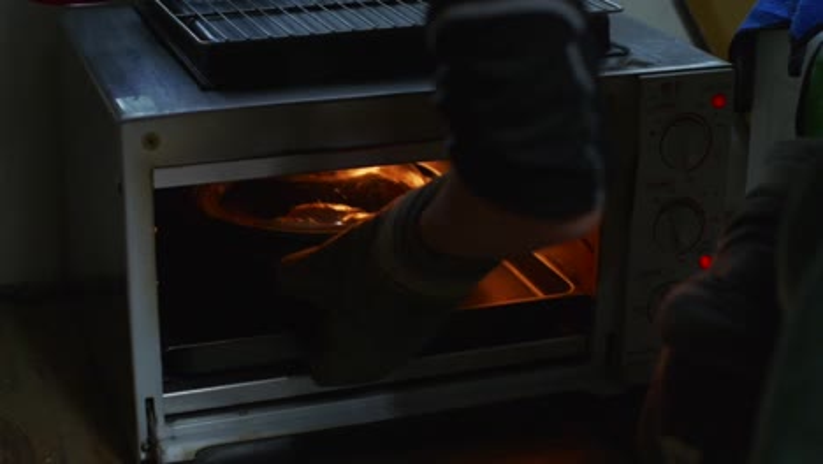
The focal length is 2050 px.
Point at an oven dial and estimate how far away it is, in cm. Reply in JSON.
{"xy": [686, 143], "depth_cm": 164.2}
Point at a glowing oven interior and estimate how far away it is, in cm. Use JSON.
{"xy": [306, 215], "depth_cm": 169.9}
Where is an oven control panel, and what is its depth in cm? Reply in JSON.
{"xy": [676, 195], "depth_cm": 165.7}
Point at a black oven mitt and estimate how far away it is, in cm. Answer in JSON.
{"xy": [377, 294], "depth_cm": 153.0}
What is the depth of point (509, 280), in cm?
177.3
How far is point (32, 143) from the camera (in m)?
1.921
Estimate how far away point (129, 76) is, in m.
1.610
